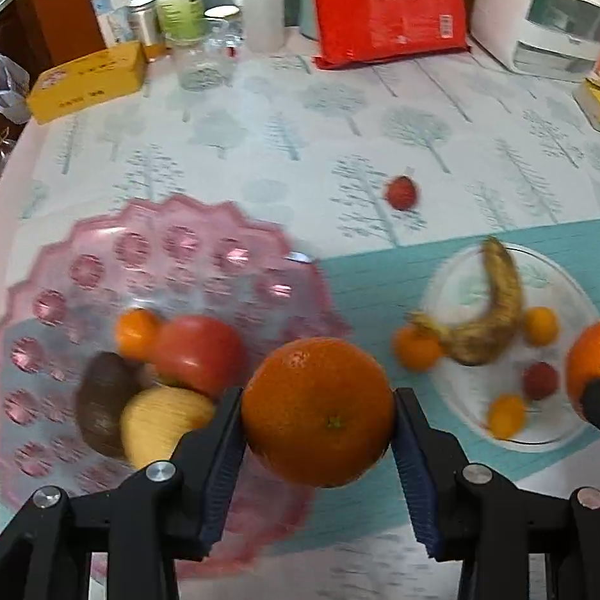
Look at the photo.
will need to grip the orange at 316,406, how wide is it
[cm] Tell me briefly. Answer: The real width of the orange at 316,406 is roughly 4.2 cm.
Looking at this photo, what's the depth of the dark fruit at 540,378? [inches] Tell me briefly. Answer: From where the picture was taken, the dark fruit at 540,378 is about 10.9 in away.
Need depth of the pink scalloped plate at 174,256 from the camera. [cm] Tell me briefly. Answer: The pink scalloped plate at 174,256 has a depth from the camera of 30.2 cm.
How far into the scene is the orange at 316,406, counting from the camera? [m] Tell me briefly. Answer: From the lens, the orange at 316,406 is about 0.097 m away.
